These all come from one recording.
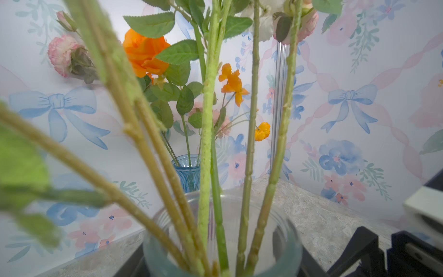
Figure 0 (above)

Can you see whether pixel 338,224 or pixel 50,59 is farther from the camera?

pixel 338,224

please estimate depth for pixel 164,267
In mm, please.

62 millimeters

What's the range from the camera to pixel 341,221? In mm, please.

517 millimeters

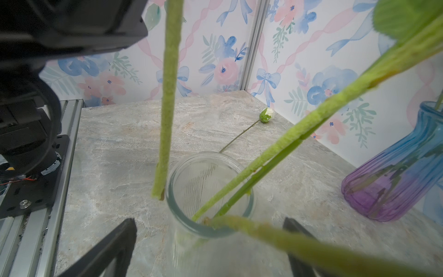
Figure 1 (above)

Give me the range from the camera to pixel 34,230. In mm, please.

252 millimeters

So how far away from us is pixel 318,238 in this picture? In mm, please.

296 millimeters

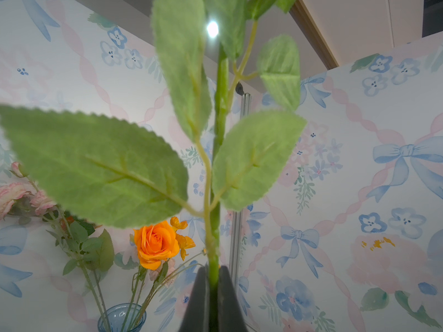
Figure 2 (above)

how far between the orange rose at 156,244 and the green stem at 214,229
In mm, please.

234 millimeters

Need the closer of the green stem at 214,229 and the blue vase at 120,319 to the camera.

the green stem

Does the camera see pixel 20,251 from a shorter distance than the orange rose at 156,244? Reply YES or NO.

NO

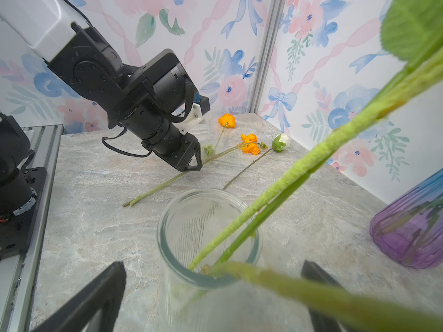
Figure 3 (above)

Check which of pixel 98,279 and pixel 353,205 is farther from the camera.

pixel 353,205

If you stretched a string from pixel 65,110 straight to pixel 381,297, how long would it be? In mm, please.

833 millimeters

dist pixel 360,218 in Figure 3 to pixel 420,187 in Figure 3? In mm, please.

125 millimeters

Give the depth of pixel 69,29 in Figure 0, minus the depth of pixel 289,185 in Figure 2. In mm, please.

-424 millimeters

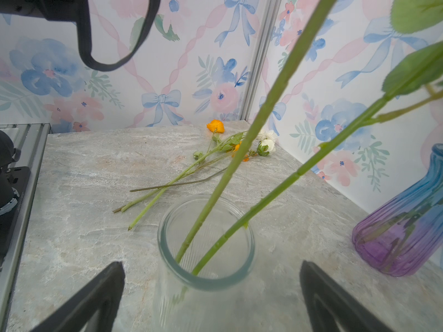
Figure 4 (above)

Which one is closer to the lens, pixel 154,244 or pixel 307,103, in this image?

pixel 154,244

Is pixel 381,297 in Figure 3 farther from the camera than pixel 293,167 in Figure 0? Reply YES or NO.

NO

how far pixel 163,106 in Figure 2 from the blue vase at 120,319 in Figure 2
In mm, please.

580 millimeters

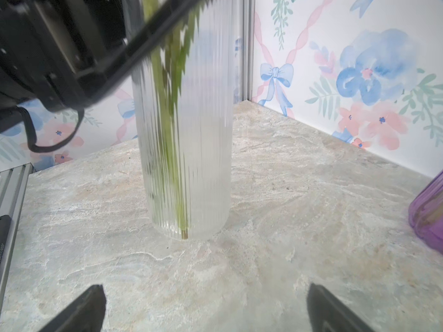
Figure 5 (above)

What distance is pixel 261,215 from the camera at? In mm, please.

376 millimeters

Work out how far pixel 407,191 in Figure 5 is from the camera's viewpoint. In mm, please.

405 millimeters

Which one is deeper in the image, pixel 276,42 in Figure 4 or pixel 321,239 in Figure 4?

pixel 276,42 in Figure 4

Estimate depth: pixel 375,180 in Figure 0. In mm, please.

569 millimeters

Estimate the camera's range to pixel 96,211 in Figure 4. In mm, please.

344 millimeters

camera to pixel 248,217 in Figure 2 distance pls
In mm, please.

879 millimeters

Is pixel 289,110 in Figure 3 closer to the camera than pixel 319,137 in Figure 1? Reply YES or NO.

NO

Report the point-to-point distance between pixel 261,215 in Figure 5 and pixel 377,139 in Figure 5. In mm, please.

342 millimeters

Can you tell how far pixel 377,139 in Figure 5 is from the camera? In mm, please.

512 millimeters

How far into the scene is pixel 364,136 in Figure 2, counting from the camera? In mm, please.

603 millimeters

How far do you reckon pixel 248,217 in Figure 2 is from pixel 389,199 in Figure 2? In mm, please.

500 millimeters

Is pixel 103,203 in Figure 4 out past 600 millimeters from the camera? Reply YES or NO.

NO

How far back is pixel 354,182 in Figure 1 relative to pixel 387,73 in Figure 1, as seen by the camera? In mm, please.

311 millimeters

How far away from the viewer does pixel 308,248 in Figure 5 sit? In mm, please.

322 millimeters

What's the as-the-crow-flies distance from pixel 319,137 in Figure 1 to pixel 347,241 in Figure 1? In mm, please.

356 millimeters

